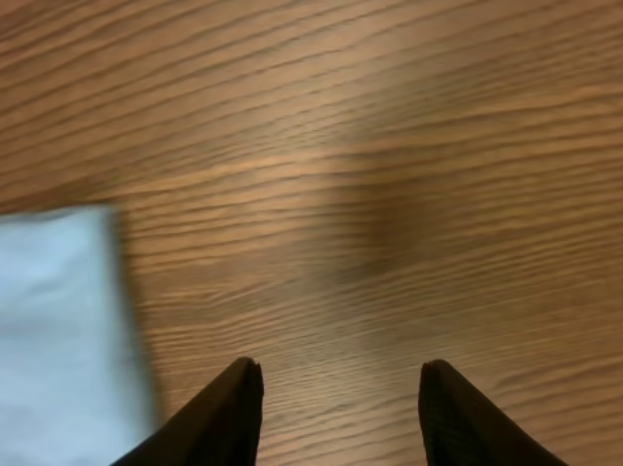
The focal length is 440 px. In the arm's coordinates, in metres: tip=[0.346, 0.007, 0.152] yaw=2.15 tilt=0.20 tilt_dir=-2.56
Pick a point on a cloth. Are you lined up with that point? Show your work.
Cloth: at (35, 394)
Spot straight below the gripper: (340, 220)
Gap right in the image: about -0.200 m
Gap up in the image: about -0.120 m
Image right, in the arm's axes = (cos(yaw), sin(yaw)) = (cos(2.15), sin(2.15)) = (-0.547, 0.837)
Image up, in the arm's axes = (-sin(yaw), cos(yaw)) = (-0.837, -0.547)
Move = gap right * image right + gap up * image up = -0.200 * (-0.547, 0.837) + (-0.120) * (-0.837, -0.547) = (0.210, -0.102) m
New position = tip + move = (0.346, 0.007) + (0.210, -0.102) = (0.556, -0.095) m
Distance to move = sqrt(0.210^2 + (-0.102)^2) = 0.233 m
Lined up (within 0.02 m)? 0.233 >= 0.02, so no
